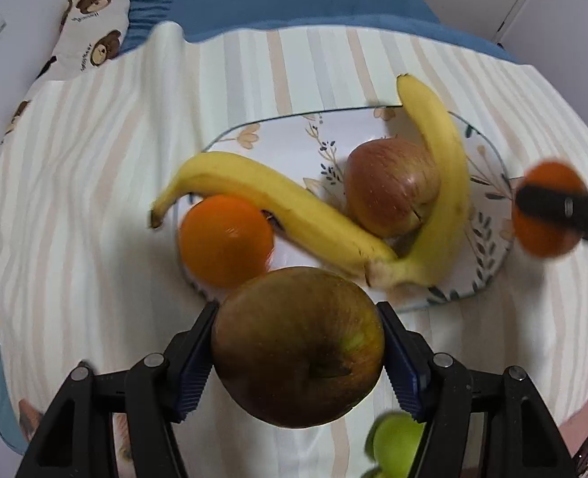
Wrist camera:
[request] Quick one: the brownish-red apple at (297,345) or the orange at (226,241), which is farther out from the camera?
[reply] The orange
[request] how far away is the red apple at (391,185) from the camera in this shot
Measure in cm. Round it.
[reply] 15 centimeters
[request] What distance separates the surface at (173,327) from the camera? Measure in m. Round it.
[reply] 0.17 meters
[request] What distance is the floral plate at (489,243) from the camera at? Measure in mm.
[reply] 179 millimeters
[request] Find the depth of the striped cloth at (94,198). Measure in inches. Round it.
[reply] 7 inches
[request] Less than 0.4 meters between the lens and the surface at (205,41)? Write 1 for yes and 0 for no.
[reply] 1
